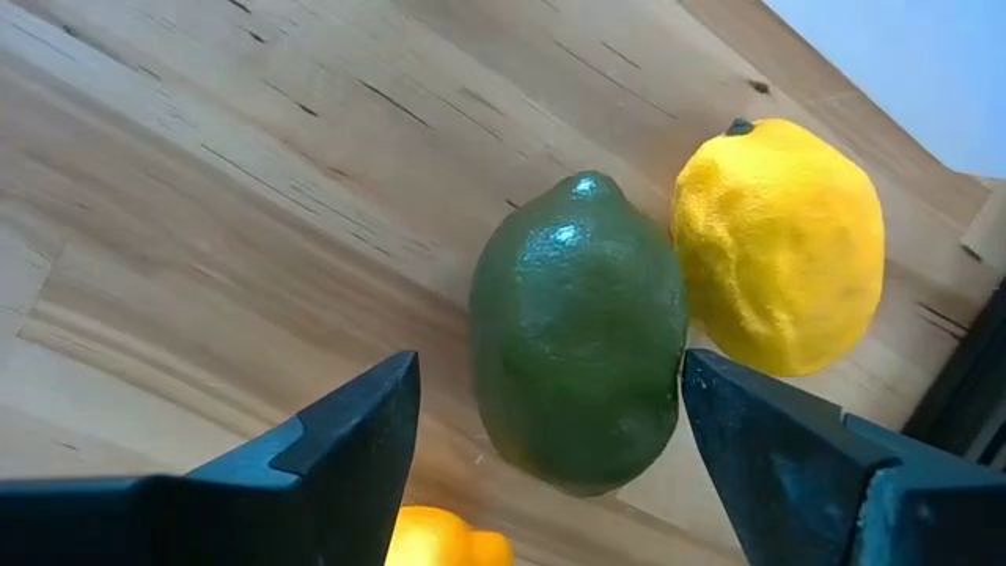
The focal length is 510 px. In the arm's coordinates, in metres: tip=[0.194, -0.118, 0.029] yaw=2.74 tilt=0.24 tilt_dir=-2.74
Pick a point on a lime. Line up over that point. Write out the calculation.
Lime: at (580, 334)
Where the gripper would land: (563, 371)
Error right in the image ≈ 0.003 m
Error up in the image ≈ 0.010 m
Image right, in the arm's axes = (cos(yaw), sin(yaw)) = (cos(2.74), sin(2.74)) = (-0.920, 0.391)
Image up, in the arm's axes = (-sin(yaw), cos(yaw)) = (-0.391, -0.920)
Move = error right × image right + error up × image up = 0.003 × (-0.920, 0.391) + 0.010 × (-0.391, -0.920) = (-0.007, -0.008) m
Target = tip + move = (0.194, -0.118) + (-0.007, -0.008) = (0.187, -0.126) m
Length of the move = √((-0.007)² + (-0.008)²) = 0.011 m
Lined up before the move (within 0.02 m)? 0.011 < 0.02, so yes
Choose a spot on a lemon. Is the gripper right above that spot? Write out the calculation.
Lemon: at (778, 247)
Where the gripper would land: (563, 371)
Error right in the image ≈ 0.049 m
Error up in the image ≈ 0.026 m
Image right, in the arm's axes = (cos(yaw), sin(yaw)) = (cos(2.74), sin(2.74)) = (-0.920, 0.391)
Image up, in the arm's axes = (-sin(yaw), cos(yaw)) = (-0.391, -0.920)
Move = error right × image right + error up × image up = 0.049 × (-0.920, 0.391) + 0.026 × (-0.391, -0.920) = (-0.055, -0.005) m
Target = tip + move = (0.194, -0.118) + (-0.055, -0.005) = (0.139, -0.123) m
Length of the move = √((-0.055)² + (-0.005)²) = 0.055 m
Lined up (within 0.02 m)? 0.055 ≥ 0.02, so no
